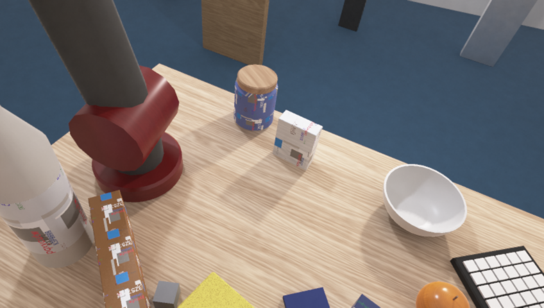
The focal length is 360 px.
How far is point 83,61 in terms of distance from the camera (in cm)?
40.5

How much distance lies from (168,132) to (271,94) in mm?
202

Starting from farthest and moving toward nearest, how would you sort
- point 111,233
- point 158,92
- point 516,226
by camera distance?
point 516,226, point 158,92, point 111,233

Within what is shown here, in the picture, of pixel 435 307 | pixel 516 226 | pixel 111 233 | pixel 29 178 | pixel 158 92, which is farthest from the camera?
pixel 516 226

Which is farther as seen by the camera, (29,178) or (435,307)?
(435,307)

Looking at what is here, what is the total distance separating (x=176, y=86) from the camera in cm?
75.0

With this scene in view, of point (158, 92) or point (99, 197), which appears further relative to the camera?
point (158, 92)

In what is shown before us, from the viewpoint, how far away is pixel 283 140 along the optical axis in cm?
61.6

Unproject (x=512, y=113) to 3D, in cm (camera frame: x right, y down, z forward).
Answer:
(154.2, -25.7, 230.6)

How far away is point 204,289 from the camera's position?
442mm

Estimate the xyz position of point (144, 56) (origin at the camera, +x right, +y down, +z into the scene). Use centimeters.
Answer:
(-80.5, -61.9, 227.7)

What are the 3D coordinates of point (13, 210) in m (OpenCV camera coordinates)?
(-0.268, 0.059, 0.374)

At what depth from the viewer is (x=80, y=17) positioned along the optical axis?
37.4cm

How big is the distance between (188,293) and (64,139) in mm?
358

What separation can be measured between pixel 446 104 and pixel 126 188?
2.240m

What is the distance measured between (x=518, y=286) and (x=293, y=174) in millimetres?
368

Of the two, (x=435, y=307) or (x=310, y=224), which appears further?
(x=310, y=224)

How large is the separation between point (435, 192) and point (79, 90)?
0.557m

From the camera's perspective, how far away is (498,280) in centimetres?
52.0

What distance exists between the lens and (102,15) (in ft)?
1.274

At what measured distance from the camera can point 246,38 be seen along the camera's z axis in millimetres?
2204

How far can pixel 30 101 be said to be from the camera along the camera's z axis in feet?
6.233

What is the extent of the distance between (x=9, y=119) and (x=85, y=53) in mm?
107
